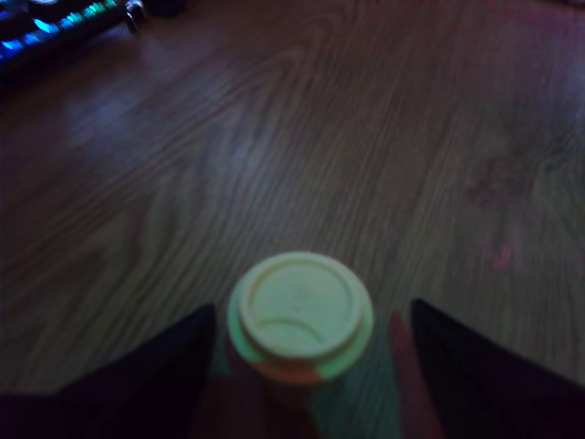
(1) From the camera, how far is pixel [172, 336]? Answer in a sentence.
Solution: Measured from the camera, pixel [172, 336] is 10.4 cm away.
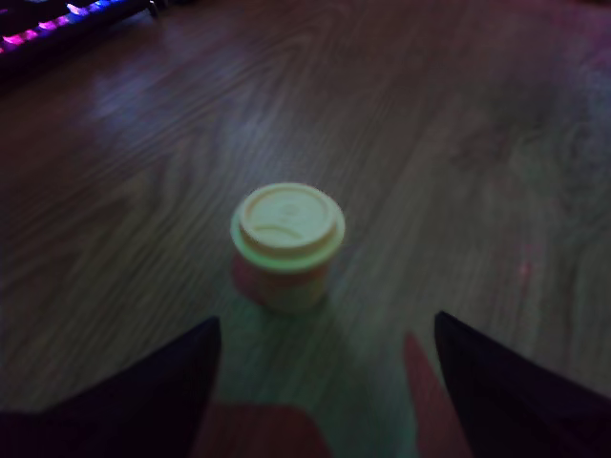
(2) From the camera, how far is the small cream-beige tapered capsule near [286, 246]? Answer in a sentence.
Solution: Measured from the camera, the small cream-beige tapered capsule near [286, 246] is 12.7 cm away.
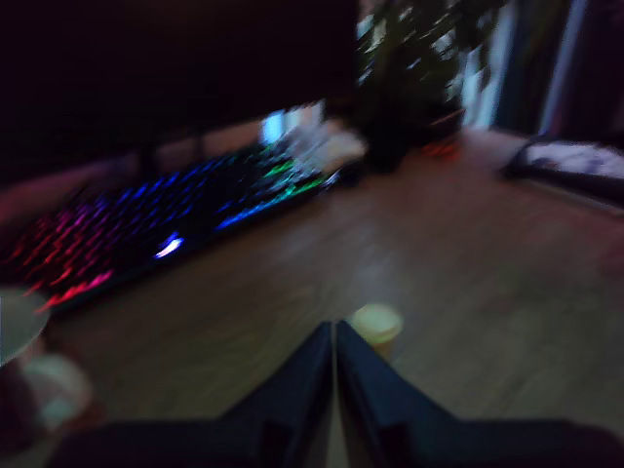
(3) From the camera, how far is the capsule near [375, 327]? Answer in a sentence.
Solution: Measured from the camera, the capsule near [375, 327] is 32.6 cm away.
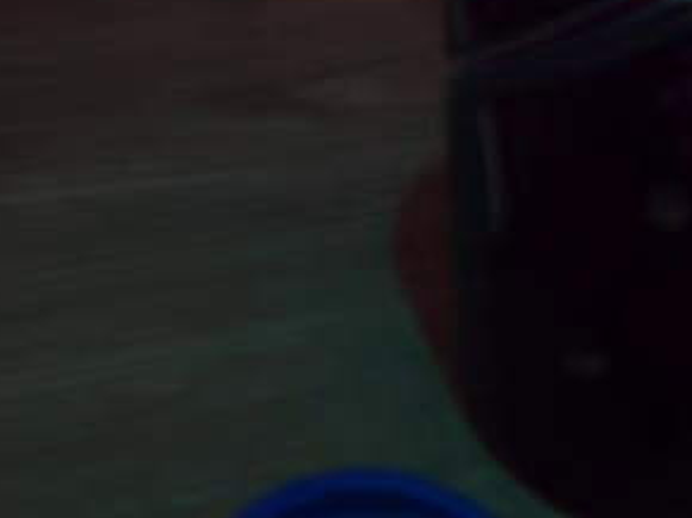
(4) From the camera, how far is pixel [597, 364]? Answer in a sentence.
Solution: Measured from the camera, pixel [597, 364] is 12.3 cm away.
